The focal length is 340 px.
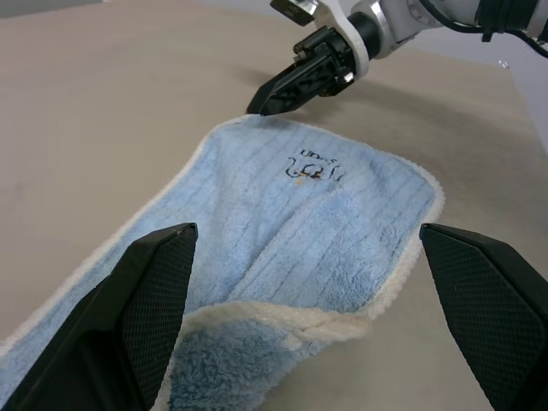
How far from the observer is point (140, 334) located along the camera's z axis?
6.5 cm

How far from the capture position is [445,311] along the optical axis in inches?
3.58

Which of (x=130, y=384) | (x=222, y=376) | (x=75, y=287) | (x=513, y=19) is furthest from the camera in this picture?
(x=513, y=19)

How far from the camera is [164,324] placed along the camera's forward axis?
0.08m

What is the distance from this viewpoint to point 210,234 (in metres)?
0.21

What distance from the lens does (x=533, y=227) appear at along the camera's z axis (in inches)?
10.00

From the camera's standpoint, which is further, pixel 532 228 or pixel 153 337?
pixel 532 228

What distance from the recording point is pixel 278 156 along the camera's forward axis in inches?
10.97

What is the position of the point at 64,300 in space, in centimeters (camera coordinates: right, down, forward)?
(-11.0, 5.0, 17.6)

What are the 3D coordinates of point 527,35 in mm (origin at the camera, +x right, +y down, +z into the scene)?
(196, -133, 258)

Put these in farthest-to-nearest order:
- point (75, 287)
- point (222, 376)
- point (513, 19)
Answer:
point (513, 19), point (75, 287), point (222, 376)

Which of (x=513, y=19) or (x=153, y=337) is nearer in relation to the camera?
(x=153, y=337)

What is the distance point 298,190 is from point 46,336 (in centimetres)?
17.2

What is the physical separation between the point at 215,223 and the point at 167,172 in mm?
74

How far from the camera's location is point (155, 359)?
2.81 inches

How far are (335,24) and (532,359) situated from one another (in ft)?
1.00

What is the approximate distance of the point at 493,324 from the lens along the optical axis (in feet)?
0.23

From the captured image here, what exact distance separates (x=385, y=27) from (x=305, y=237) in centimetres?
23.1

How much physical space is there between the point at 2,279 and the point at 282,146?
211 millimetres

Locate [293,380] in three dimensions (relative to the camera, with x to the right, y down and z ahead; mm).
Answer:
(9, 81, 157)

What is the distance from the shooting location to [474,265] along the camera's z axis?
0.254ft

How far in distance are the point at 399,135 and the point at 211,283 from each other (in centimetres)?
24.6

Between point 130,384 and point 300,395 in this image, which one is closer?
point 130,384
